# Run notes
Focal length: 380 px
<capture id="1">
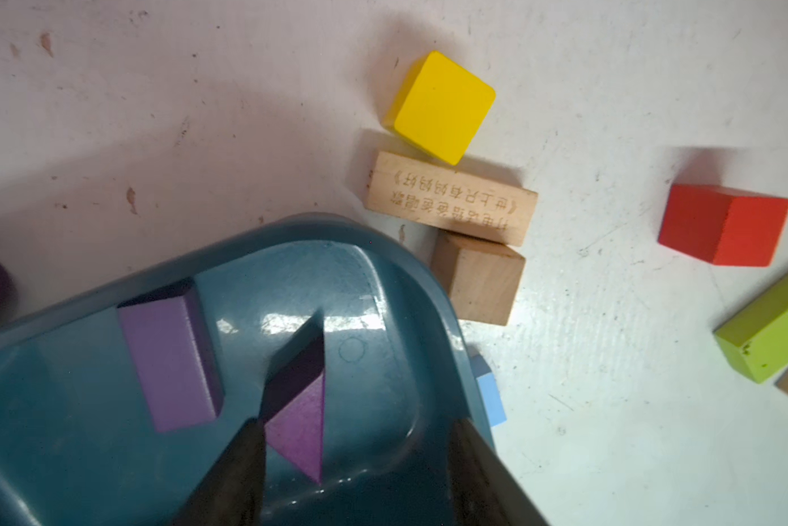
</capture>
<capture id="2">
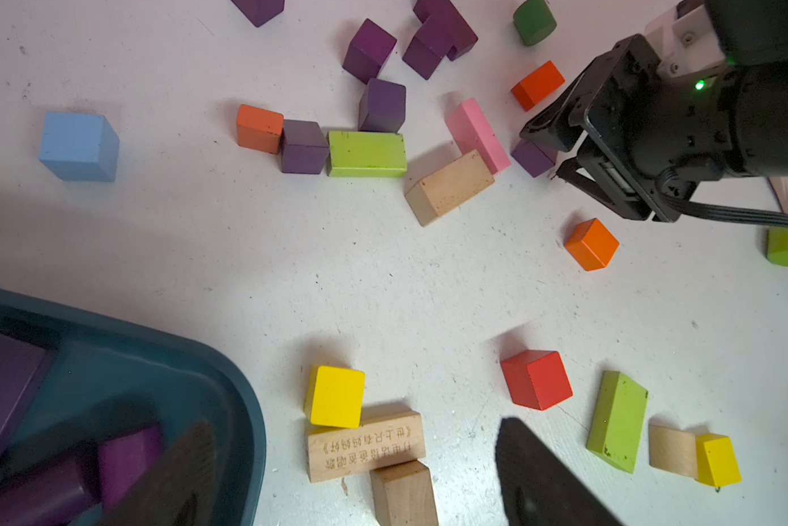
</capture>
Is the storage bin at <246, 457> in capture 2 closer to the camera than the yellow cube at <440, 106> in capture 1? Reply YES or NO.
NO

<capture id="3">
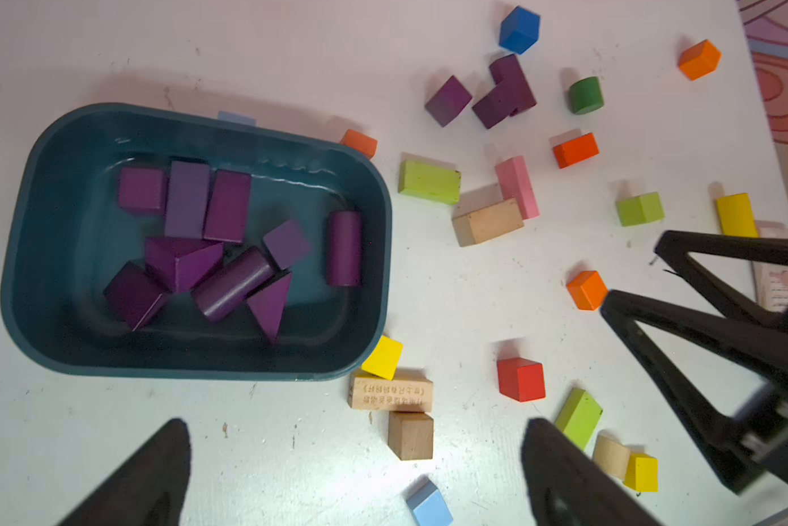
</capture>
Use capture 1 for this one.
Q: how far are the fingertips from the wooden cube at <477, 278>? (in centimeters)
8.6cm

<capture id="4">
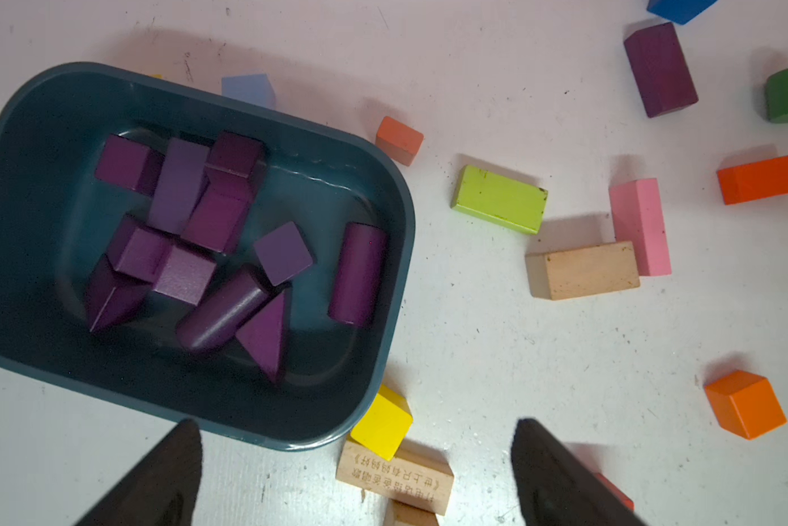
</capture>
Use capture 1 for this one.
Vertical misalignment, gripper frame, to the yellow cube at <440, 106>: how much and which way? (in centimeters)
Up by 6.2cm

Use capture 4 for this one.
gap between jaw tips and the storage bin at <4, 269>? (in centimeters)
25.3cm

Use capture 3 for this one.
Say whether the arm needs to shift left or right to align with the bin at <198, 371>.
Left

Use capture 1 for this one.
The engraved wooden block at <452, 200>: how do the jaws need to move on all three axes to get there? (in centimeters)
Right by 4.2cm / up by 2.3cm / forward by 8.9cm

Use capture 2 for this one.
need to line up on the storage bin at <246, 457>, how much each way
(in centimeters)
Left by 5.5cm / down by 9.3cm

